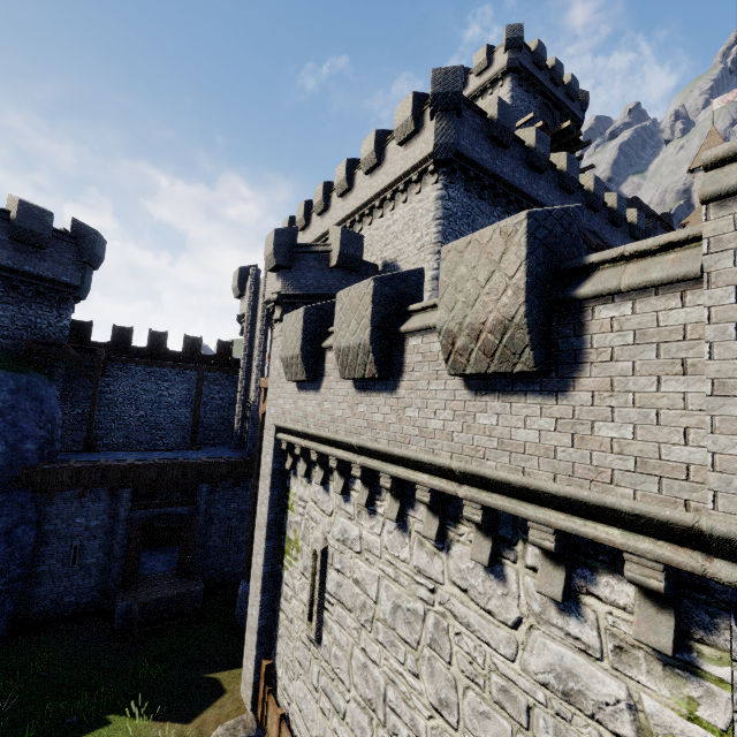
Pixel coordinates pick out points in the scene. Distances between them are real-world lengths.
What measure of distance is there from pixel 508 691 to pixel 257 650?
8.75m

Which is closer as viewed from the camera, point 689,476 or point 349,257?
point 689,476

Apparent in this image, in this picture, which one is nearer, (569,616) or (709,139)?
(569,616)

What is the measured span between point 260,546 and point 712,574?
35.6ft

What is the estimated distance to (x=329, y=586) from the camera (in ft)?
28.2

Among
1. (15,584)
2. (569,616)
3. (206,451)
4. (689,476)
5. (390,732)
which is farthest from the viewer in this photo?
(206,451)

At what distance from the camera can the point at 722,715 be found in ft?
10.3

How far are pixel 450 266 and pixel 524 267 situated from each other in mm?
1145

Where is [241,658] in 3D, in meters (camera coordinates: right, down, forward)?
(-4.40, 10.02, 12.75)

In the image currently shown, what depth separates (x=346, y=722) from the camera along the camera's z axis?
24.7ft

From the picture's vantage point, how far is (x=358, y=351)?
6.82 metres

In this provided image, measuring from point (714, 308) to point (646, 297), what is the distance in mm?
526

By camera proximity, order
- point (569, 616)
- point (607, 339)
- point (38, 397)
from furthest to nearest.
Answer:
1. point (38, 397)
2. point (569, 616)
3. point (607, 339)

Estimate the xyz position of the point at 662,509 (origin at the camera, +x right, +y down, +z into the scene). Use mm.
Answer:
(2553, 1224, 3197)

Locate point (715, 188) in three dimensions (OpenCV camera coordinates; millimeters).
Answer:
(2889, -1500, 3066)

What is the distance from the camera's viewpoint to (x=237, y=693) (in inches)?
442

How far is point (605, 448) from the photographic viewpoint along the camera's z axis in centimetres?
366

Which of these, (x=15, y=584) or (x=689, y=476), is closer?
(x=689, y=476)

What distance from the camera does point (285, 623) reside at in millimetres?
10359

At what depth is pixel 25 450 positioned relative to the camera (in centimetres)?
1430

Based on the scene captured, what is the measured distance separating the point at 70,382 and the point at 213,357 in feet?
25.6

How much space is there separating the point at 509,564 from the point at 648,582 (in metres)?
1.82

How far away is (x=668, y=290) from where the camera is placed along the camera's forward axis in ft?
11.0
